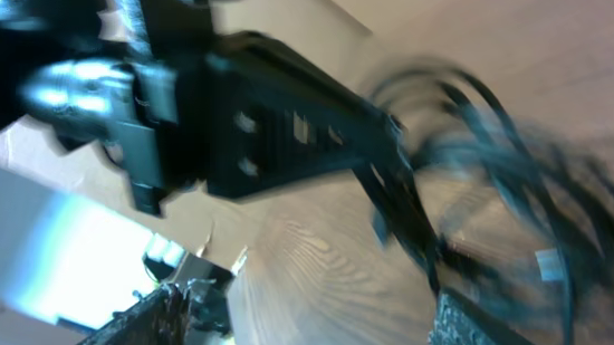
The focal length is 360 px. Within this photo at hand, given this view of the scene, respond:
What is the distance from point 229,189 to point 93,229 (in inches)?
131.03

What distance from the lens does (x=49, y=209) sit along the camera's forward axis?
2887 millimetres

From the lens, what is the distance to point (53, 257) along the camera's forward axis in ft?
9.579

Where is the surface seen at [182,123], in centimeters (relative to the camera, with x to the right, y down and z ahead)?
(-4.7, -1.9, 13.8)

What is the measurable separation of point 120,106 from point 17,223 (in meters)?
3.498

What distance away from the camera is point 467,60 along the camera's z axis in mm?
465

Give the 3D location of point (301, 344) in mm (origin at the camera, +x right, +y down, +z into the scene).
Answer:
(-6, 225, 473)

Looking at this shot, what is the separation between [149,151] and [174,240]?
82.6cm

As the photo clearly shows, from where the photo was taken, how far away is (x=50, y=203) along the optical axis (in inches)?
113.63

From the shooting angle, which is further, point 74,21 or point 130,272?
point 130,272

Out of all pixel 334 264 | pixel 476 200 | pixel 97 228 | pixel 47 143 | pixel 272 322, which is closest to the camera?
pixel 476 200

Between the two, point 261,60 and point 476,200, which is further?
point 476,200

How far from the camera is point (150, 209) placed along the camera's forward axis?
151mm

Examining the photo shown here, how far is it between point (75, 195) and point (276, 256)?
19.12 inches

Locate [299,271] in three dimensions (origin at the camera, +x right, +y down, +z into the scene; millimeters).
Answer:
(-12, 163, 597)

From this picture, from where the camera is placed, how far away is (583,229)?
0.738 feet

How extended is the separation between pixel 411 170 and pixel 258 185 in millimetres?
66

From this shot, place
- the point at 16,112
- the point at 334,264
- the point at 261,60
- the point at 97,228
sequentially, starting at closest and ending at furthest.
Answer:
the point at 261,60
the point at 16,112
the point at 334,264
the point at 97,228

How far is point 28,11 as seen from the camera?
0.160 meters

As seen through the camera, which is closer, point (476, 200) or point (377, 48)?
point (476, 200)

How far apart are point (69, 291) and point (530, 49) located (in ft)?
11.671

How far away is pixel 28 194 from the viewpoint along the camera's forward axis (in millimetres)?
2840

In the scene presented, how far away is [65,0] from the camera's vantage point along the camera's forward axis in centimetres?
16.4
